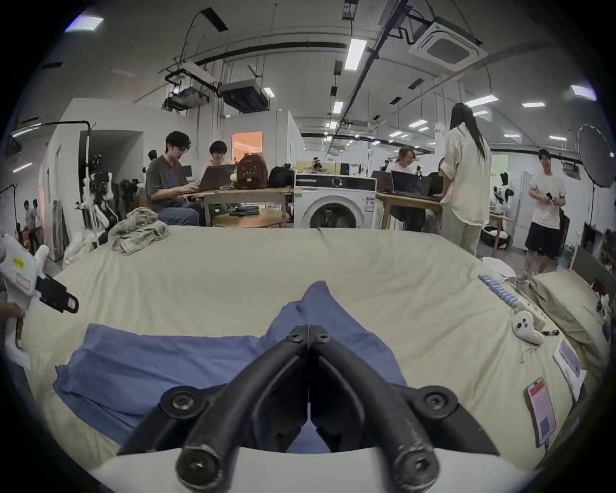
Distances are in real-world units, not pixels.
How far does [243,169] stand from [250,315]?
1.172 meters

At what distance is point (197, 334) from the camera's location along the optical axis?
27.0cm

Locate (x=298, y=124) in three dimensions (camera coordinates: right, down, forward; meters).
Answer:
(-0.372, -5.039, 6.422)

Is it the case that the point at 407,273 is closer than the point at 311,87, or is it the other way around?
the point at 407,273

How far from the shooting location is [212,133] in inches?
181.80

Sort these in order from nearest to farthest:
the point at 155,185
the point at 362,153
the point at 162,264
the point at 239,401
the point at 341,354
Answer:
the point at 239,401
the point at 341,354
the point at 162,264
the point at 155,185
the point at 362,153

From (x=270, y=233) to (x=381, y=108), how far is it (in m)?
8.770

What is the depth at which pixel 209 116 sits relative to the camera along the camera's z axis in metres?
4.295

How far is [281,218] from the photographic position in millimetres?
1657

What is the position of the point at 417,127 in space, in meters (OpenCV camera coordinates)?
(4.527, -4.886, 5.575)

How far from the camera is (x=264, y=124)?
5.044 meters

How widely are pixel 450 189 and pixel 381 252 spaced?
89.7cm

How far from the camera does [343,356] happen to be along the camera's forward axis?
0.072 m

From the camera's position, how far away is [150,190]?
110.0 cm

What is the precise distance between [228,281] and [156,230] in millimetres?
592

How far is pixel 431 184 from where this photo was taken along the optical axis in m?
1.417

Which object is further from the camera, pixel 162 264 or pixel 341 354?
pixel 162 264

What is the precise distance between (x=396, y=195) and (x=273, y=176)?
36.41 inches

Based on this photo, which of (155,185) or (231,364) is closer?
(231,364)

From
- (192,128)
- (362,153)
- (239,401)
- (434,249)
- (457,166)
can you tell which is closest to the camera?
(239,401)

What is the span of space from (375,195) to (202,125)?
6.095 metres

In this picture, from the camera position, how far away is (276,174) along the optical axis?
4.350 feet

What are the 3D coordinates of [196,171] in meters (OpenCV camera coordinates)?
(-3.608, -2.427, 4.905)
